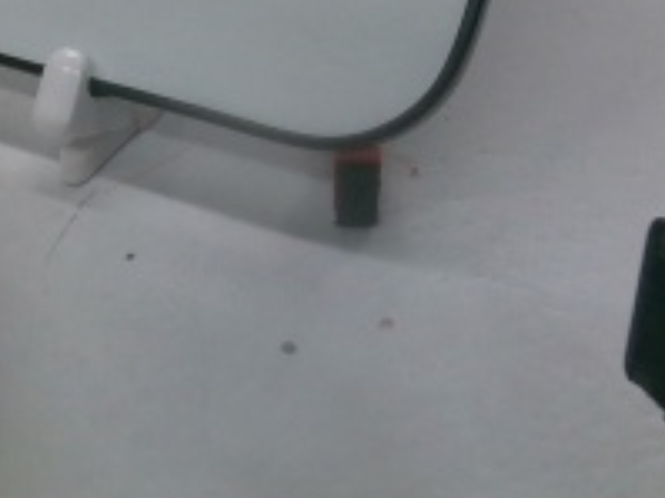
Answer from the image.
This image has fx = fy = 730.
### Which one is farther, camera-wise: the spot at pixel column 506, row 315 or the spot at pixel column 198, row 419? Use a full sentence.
Of the spot at pixel column 506, row 315 and the spot at pixel column 198, row 419, the camera is farther from the spot at pixel column 506, row 315.

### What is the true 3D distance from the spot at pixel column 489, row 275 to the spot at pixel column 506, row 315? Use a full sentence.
The spot at pixel column 489, row 275 and the spot at pixel column 506, row 315 sit about 0.4 in from each other.

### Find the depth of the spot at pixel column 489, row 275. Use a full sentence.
The camera is separated from the spot at pixel column 489, row 275 by 6.9 in.

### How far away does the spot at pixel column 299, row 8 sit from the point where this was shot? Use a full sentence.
Looking through the camera, the spot at pixel column 299, row 8 is about 6.3 in away.

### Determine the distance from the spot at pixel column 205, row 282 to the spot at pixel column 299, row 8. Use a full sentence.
Measured in 3D, the distance from the spot at pixel column 205, row 282 to the spot at pixel column 299, row 8 is 2.6 in.

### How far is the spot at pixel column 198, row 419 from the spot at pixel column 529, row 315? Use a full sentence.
The distance from the spot at pixel column 198, row 419 to the spot at pixel column 529, row 315 is 3.0 in.

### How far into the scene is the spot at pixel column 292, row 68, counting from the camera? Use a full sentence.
From the viewpoint of this photo, the spot at pixel column 292, row 68 is 6.3 in away.

